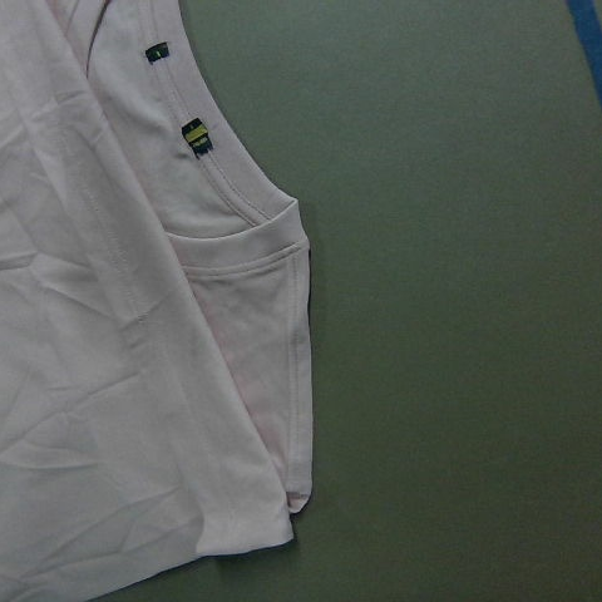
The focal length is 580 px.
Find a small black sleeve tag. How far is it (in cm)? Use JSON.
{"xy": [196, 132], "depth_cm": 31.4}
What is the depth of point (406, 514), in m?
0.300
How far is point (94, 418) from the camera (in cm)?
34.2
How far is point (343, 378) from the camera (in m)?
0.303
